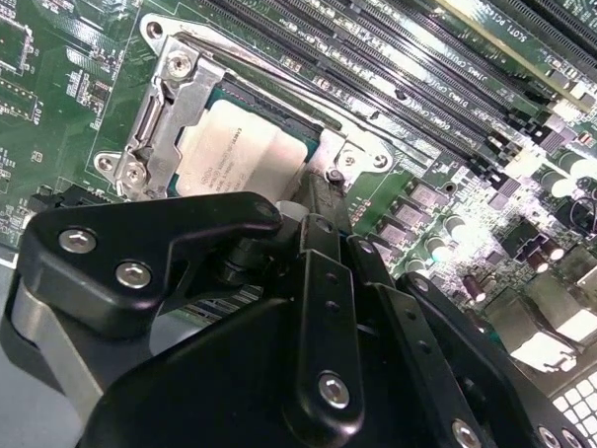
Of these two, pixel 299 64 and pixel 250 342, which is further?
pixel 299 64

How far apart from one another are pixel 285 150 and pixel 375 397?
0.095 metres

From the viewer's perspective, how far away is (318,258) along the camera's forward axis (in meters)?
0.098

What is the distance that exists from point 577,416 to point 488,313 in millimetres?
52

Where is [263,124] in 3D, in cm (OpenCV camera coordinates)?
(-1.3, -3.6, 14.1)

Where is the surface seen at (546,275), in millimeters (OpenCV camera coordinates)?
(114, 24, 181)

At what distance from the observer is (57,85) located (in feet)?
0.464

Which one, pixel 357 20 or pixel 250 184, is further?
pixel 250 184

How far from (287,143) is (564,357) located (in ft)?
0.497

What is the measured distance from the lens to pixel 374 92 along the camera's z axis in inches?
5.59

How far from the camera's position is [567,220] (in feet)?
0.531

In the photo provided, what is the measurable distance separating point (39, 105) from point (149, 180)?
0.160ft

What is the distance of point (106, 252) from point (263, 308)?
3.3 centimetres

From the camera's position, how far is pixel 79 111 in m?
0.146

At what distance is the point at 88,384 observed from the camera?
0.202ft

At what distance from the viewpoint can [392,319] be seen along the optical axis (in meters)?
0.091

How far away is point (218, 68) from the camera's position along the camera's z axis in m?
0.133

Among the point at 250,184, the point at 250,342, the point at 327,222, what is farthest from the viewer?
the point at 250,184

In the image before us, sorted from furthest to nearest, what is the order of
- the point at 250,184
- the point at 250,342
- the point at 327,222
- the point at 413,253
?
the point at 413,253 > the point at 250,184 > the point at 327,222 > the point at 250,342

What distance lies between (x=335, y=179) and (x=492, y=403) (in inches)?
3.66

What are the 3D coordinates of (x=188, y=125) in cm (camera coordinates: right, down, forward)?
(-4.0, -3.6, 14.2)

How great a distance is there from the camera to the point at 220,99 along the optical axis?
138 mm

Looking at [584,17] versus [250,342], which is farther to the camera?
[584,17]
